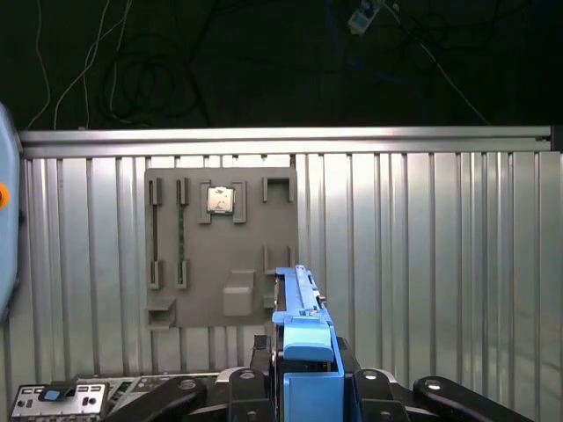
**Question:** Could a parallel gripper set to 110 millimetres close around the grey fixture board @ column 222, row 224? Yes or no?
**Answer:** No

